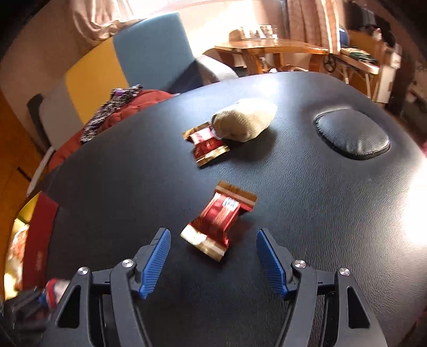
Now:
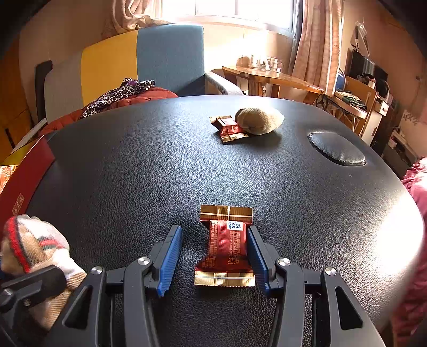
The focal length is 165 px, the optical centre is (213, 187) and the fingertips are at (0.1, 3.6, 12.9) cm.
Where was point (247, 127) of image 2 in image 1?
[229, 135]
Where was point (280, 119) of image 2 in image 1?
[270, 114]
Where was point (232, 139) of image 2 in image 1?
[208, 160]
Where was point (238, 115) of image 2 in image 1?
[214, 123]
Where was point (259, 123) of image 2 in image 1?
[239, 129]
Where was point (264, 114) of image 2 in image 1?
[242, 116]
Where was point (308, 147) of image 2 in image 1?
[315, 140]
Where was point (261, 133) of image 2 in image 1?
[247, 140]
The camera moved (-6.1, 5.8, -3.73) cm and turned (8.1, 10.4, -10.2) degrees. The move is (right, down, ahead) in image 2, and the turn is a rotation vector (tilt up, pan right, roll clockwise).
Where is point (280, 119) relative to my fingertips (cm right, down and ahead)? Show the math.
In image 1: (270, 114)
Lens distortion: too large to triangulate
Depth ≈ 23.0 cm
Right of the camera ≈ 10.8 cm
Down from the camera ≈ -10.8 cm
Offset = (right, down, depth) - fingertips = (10.8, -10.8, 23.0) - (0.1, 3.6, 12.9) = (10.7, -14.4, 10.1) cm
Is that point where the fingertips would close? no
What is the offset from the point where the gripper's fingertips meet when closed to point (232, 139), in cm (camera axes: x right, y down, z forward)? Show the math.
In image 1: (208, 160)
Lens distortion: small
Without the rotation = (208, 160) rotated by (-8.1, -10.4, 10.2) degrees = (181, 180)
Disparity in x = 181 - 232 = -51 px
Pixels from centre = 181 - 213 = -32 px
Depth = (focal length × move right - pixels from centre × move ahead) / disparity = (165 × (-6.1) - (-32) × (-3.73)) / (-51) = (-1006.5 - 119.36) / (-51) = -1125.86 / (-51) = 22.1 cm
Right of the camera ≈ 2.7 cm
Down from the camera ≈ -6.7 cm
Offset = (right, down, depth) - fingertips = (2.7, -6.7, 22.1) - (0.1, 3.6, 12.9) = (2.6, -10.3, 9.2) cm
Is that point where the fingertips would close? no
